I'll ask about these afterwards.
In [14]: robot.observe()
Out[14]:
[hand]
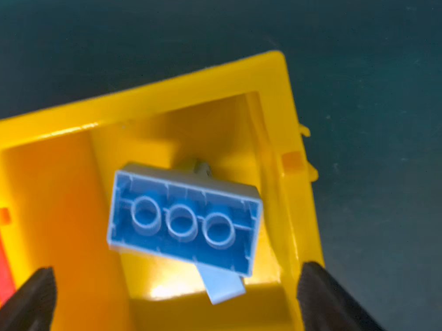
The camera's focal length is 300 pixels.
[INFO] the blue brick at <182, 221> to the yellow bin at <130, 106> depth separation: 0.028 meters.
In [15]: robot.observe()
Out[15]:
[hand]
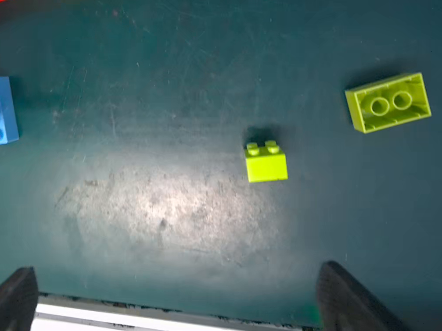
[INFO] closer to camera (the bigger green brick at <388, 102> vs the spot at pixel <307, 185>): The bigger green brick at <388, 102>.
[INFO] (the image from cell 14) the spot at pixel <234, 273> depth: 0.129 meters.
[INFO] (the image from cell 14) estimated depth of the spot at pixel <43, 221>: 0.120 meters.
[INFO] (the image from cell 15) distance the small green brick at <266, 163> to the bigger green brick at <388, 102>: 0.102 meters.
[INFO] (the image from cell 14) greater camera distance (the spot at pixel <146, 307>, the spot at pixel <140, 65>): The spot at pixel <146, 307>.
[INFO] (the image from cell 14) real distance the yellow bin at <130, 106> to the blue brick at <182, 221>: 0.052 meters.
